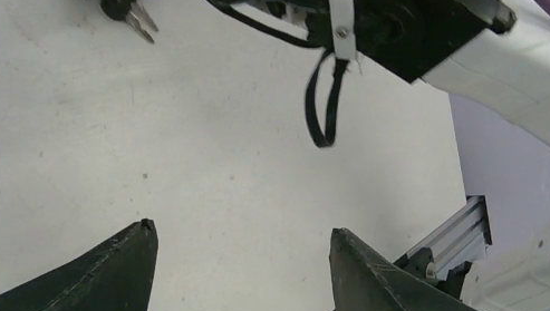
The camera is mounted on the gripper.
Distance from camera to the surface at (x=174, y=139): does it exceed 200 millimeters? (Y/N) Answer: Y
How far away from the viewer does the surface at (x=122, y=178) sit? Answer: About 386 millimeters
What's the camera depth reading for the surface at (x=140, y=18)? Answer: About 407 millimeters
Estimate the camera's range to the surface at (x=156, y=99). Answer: About 414 millimeters
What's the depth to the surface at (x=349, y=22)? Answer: About 223 millimeters
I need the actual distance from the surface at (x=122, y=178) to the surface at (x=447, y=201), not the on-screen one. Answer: About 563 millimeters
